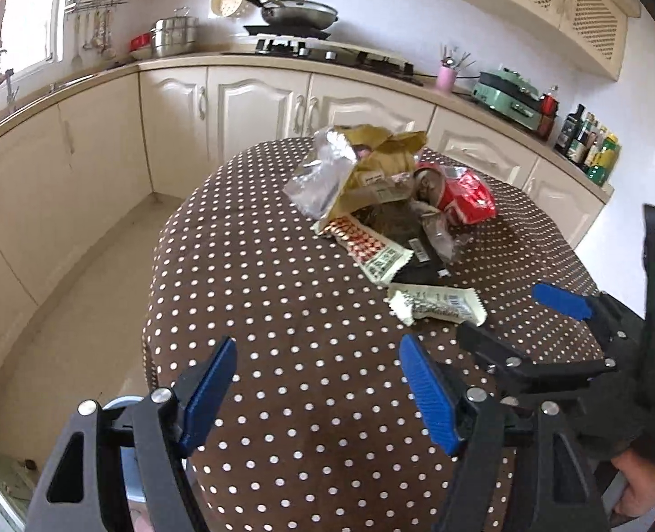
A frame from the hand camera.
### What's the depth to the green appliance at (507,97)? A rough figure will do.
28 inches.

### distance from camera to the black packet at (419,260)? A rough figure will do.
8 inches.

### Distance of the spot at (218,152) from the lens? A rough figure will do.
40 inches.

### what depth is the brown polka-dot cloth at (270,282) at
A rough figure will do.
7 inches.

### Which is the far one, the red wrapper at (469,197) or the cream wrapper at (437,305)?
The red wrapper.

